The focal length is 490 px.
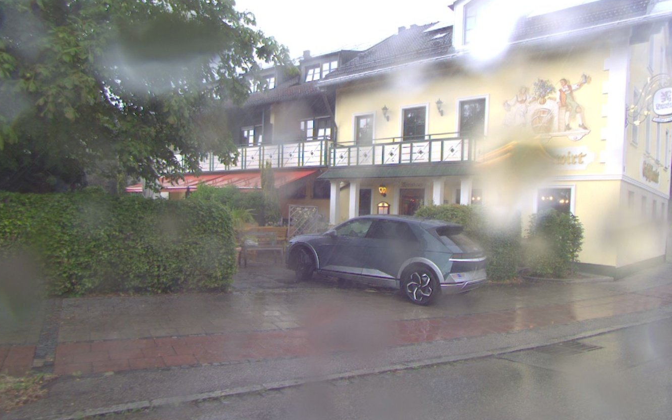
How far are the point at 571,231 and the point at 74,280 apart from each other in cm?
1245

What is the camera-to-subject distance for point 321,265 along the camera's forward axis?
10.8 metres

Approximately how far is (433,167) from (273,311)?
1005 cm

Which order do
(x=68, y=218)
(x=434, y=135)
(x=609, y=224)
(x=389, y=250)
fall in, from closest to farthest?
(x=68, y=218) < (x=389, y=250) < (x=609, y=224) < (x=434, y=135)

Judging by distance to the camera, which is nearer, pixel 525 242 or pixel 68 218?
pixel 68 218

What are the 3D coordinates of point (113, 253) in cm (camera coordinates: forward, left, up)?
(811, 369, -69)

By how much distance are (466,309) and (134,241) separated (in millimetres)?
5857

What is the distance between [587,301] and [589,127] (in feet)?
16.2

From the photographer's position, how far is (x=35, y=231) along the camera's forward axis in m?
7.44

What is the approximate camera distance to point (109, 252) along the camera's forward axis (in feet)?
26.4

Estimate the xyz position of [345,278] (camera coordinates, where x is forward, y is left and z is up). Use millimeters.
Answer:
(10824, -199, -1452)

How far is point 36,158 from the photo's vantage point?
28.1 feet

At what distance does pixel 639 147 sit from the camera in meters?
17.1

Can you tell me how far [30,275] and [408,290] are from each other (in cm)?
642

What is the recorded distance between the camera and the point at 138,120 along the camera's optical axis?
829 cm

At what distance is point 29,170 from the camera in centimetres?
764

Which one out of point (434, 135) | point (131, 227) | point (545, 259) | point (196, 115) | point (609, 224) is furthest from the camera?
point (434, 135)

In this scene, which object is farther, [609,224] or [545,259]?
[609,224]

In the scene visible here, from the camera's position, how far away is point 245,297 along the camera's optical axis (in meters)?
8.79

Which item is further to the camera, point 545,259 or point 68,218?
point 545,259

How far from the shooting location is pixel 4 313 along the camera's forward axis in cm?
676

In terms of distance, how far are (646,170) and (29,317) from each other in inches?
776

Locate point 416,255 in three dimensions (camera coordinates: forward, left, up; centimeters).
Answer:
(941, -152, -84)
